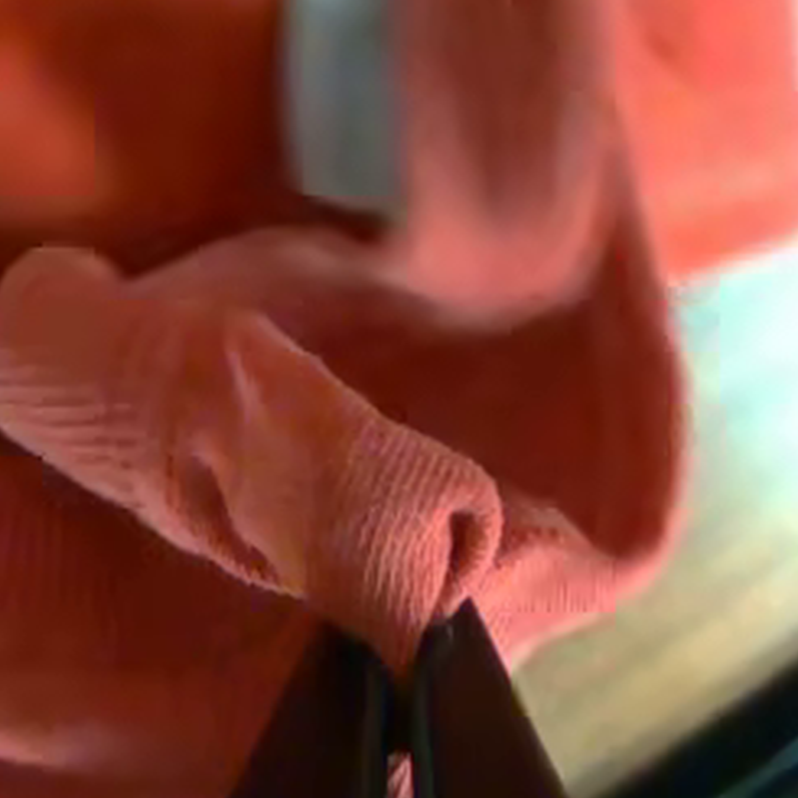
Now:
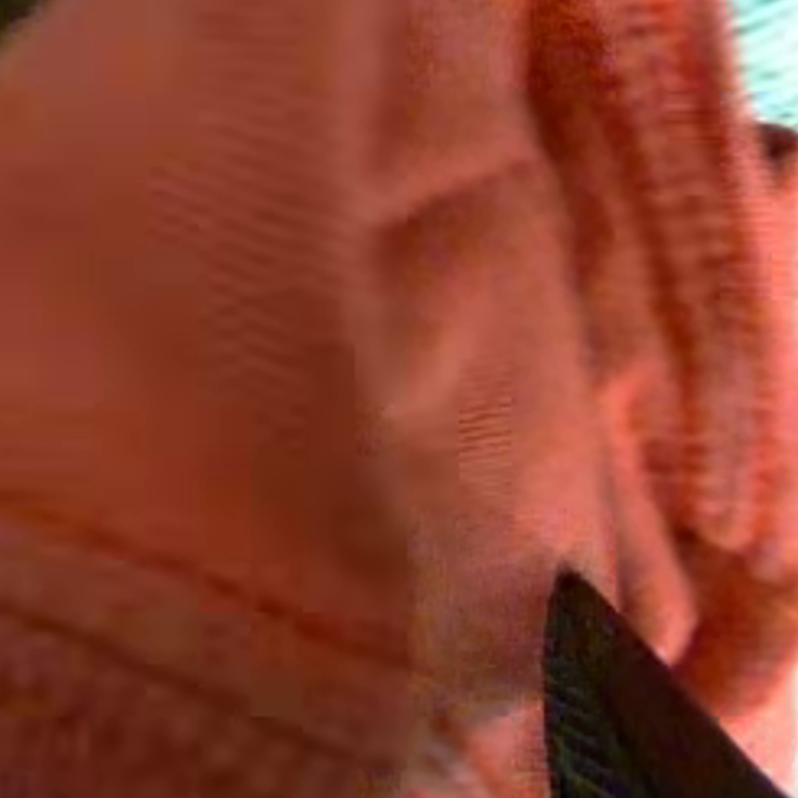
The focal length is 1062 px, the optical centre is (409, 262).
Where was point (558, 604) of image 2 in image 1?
on the gripper
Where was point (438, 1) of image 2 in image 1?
out of view
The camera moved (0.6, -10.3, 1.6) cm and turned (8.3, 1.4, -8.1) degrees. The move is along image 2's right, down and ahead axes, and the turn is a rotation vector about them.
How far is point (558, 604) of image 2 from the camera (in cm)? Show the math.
In image 1: it moves with the camera, so can't triangulate
Depth ≈ 8.8 cm
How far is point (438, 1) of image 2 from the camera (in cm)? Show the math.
In image 1: out of view, so can't triangulate
Depth ≈ 9.2 cm
